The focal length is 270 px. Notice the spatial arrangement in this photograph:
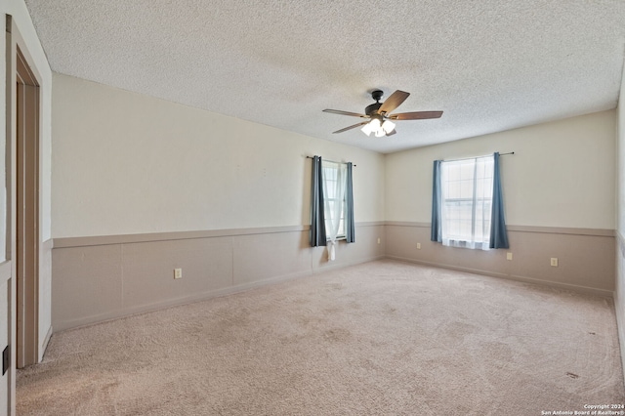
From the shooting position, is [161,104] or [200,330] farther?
[161,104]

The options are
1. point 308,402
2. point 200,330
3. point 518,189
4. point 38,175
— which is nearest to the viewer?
point 308,402

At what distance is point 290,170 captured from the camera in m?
4.44

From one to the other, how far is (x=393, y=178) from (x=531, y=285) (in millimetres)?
3069

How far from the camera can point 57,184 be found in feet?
8.32

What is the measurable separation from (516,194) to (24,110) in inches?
230

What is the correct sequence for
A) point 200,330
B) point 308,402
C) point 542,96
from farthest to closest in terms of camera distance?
point 542,96 > point 200,330 > point 308,402

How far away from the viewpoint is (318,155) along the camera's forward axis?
484cm

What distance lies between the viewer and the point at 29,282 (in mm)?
2021

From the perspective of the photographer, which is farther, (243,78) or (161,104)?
(161,104)

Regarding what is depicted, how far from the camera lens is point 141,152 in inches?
119

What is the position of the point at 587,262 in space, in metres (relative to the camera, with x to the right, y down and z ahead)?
(3.70, 0.73, 3.69)

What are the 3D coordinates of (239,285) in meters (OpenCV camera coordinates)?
(-1.01, 1.08, 3.80)

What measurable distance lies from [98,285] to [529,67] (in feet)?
15.0

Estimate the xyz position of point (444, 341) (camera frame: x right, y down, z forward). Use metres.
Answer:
(1.14, 1.15, 2.37)

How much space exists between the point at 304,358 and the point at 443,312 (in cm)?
179

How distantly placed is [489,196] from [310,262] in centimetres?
320

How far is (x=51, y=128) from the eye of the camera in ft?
8.21

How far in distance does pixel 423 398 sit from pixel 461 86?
9.21ft

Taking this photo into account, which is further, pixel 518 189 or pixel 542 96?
pixel 518 189

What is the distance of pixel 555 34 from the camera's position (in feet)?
6.49

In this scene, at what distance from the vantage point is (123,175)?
2912 millimetres

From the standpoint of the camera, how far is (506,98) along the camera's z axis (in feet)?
10.2
